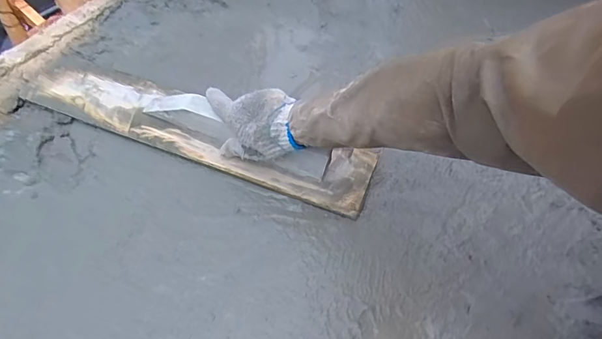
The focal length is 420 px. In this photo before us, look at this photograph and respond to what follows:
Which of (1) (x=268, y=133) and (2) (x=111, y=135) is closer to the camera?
(1) (x=268, y=133)

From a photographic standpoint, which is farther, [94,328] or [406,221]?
[406,221]

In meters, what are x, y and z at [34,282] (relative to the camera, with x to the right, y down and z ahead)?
(-0.328, 0.139, 0.511)

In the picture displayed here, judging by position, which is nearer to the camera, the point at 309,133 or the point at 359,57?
the point at 309,133

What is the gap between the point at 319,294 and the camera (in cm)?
52.5

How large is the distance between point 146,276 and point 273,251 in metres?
0.164

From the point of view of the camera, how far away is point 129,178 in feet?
2.008

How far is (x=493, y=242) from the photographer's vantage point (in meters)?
0.588

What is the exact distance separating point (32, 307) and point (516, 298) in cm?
60.2

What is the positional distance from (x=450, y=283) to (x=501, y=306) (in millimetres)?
68

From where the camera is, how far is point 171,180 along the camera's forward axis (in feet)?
2.006

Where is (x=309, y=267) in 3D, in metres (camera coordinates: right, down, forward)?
(0.012, 0.128, 0.545)

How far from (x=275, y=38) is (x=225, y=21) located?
0.111 m

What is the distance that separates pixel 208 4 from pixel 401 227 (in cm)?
59.8

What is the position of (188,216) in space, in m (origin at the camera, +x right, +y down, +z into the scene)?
(-0.156, 0.065, 0.577)

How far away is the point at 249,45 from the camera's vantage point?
79.7 cm

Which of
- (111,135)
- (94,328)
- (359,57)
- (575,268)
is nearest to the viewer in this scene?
(94,328)

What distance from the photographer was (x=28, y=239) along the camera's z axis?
1.789 ft

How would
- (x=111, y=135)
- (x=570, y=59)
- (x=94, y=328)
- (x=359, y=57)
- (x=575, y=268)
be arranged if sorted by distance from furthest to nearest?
(x=359, y=57) > (x=111, y=135) > (x=575, y=268) > (x=94, y=328) > (x=570, y=59)

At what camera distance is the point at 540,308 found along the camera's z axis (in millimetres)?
539

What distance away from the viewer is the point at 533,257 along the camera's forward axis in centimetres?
58.2

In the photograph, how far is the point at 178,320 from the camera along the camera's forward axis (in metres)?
0.500

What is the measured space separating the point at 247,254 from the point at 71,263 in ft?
0.733
